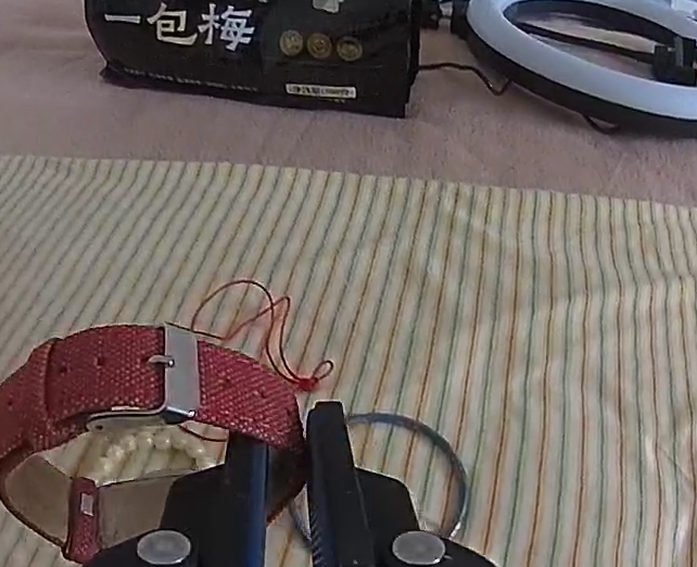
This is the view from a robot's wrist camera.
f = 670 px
does the camera sit more than 6 cm from the red watch strap at (x=139, y=388)
Answer yes or no.
=> yes
Depth comparison between pixel (x=594, y=509) and pixel (x=34, y=354): which is farther?
=> The more distant is pixel (x=594, y=509).
Give me the depth of the striped cloth at (x=485, y=312). Give it in centimetres.
=> Approximately 31.7 cm.
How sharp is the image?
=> The image is somewhat soft and grainy, though the main objects are still clear.
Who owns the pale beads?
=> The photo can't show who owns them.
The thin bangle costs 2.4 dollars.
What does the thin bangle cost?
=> 2.4 dollars
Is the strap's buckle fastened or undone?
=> Fastened
Under 20 cm from the camera, pixel (x=53, y=75)? Answer yes or no.
=> no
